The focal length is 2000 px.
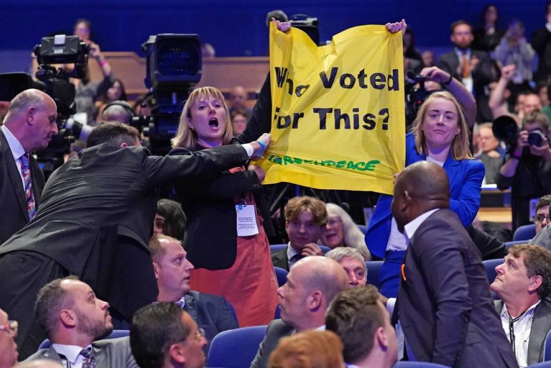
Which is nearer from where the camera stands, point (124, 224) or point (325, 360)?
point (325, 360)

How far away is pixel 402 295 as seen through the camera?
7189 mm

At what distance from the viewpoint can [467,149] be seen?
942cm

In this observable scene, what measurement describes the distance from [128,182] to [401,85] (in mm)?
2014

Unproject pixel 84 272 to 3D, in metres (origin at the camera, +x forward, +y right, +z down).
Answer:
(8.61, -0.82, 0.38)

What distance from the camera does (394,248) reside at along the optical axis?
908 centimetres

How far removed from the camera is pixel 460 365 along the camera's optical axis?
7.02 meters

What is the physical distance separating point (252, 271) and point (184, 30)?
14.9 m

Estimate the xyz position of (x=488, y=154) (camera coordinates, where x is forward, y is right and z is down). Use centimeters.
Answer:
(1803, 192, -27)

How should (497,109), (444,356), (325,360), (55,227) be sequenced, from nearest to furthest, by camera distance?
(325,360) < (444,356) < (55,227) < (497,109)

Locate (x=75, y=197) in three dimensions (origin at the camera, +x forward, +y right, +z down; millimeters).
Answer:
(8727, -874, 60)

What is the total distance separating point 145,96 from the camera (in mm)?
12550

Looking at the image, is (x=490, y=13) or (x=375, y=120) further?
(x=490, y=13)

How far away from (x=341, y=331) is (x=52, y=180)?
126 inches

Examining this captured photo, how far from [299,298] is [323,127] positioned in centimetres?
313

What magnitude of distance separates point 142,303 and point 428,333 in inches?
79.6

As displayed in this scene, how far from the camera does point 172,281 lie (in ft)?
29.6

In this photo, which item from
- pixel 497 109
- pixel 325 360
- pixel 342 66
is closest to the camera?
pixel 325 360

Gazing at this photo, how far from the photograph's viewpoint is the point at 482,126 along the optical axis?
61.1 ft

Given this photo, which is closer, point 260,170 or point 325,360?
point 325,360

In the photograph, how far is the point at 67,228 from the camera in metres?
8.61

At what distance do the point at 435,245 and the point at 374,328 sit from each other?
0.86 metres

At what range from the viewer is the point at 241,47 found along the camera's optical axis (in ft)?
81.1
